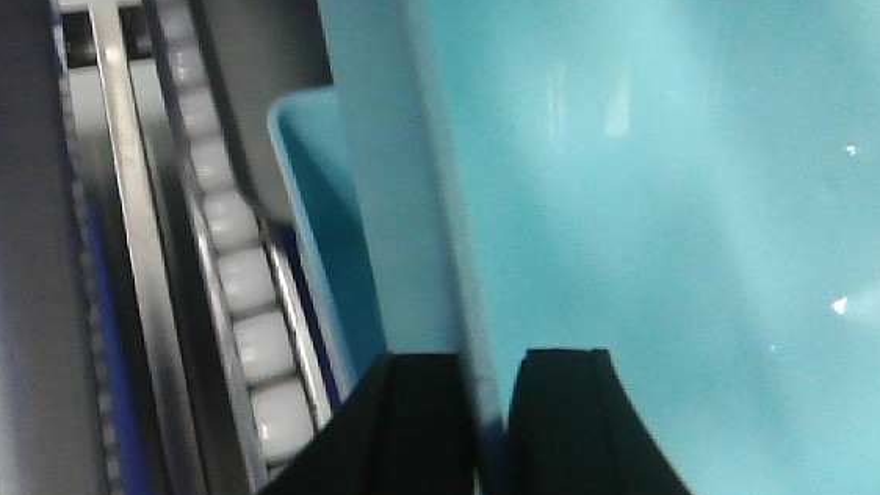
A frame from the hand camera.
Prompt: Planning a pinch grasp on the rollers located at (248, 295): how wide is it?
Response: 0.02 m.

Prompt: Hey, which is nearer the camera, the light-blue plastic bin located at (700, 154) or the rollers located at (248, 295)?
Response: The light-blue plastic bin.

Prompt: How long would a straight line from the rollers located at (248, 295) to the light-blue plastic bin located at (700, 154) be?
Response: 0.24 m.

